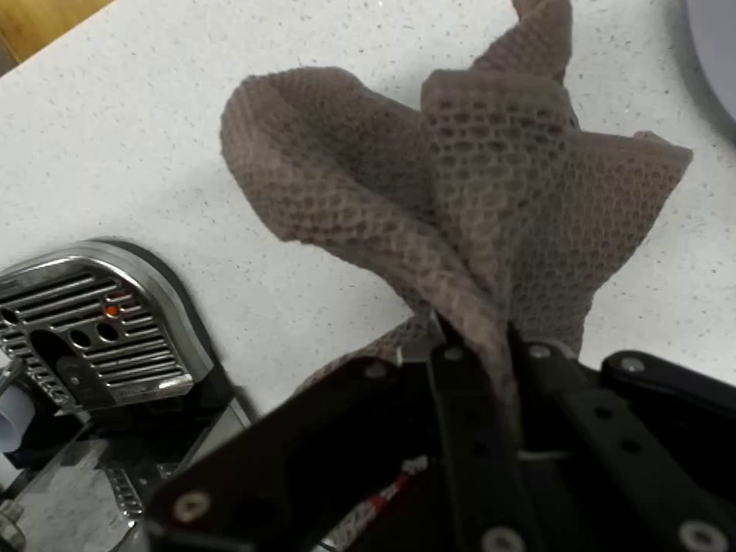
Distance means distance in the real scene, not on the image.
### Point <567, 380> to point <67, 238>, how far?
46 cm

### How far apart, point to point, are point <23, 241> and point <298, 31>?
32 cm

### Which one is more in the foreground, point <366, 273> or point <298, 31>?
point <298, 31>

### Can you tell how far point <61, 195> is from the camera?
44 cm

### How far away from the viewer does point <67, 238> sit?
47 cm

